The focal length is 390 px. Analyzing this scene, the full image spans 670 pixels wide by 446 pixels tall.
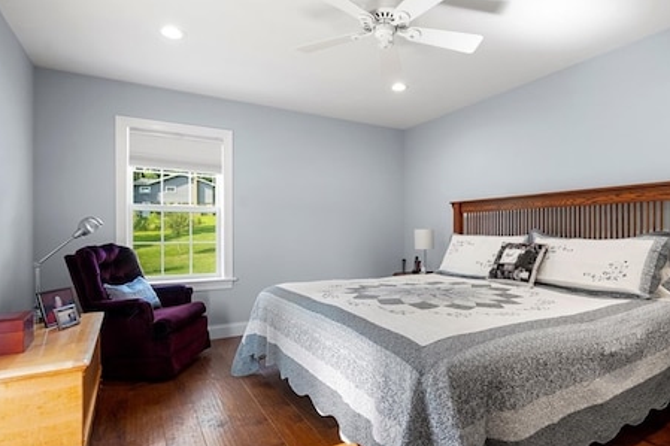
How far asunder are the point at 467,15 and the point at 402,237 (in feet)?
10.4

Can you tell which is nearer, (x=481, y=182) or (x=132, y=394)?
(x=132, y=394)

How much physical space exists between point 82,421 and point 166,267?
2.42 metres

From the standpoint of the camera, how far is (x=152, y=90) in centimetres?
393

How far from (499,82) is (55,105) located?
391 centimetres

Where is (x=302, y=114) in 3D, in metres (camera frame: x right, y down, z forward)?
(-0.35, -1.25, 4.58)

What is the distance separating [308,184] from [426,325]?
3162mm

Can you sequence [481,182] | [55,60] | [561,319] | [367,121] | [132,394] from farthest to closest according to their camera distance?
[367,121] → [481,182] → [55,60] → [132,394] → [561,319]

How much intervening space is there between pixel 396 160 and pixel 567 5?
3.01m

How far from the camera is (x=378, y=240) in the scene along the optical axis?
198 inches

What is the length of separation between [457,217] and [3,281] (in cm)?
378

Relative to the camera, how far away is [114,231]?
3.78 metres

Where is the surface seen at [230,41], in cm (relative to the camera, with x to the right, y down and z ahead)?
(-73, -131, 294)

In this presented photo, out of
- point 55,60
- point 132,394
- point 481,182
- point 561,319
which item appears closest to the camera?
point 561,319

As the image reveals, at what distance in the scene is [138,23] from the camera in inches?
108

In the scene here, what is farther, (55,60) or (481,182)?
(481,182)

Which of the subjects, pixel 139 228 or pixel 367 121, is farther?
pixel 367 121

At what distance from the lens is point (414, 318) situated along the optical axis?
1.79 m

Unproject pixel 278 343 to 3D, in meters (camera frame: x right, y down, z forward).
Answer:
(-0.35, 0.77, 2.52)

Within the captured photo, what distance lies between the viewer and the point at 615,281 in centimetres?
229

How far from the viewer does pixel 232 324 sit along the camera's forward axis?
13.7 feet

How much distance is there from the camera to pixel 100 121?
12.3ft

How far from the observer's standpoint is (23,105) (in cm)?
320
